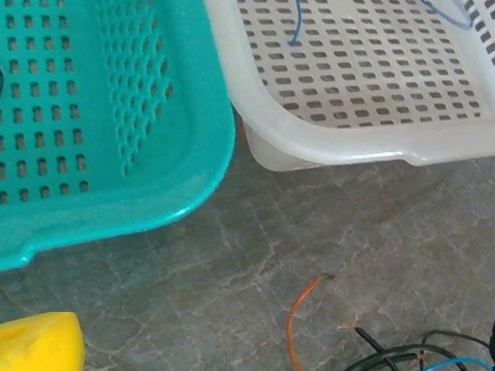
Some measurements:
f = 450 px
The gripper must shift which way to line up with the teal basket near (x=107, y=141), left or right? Looks like left.
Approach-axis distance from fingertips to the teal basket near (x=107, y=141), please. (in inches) The teal basket near (x=107, y=141): 5.7 inches.
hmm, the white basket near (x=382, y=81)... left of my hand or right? That's right.
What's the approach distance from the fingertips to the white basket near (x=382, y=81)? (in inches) Still 9.2 inches.
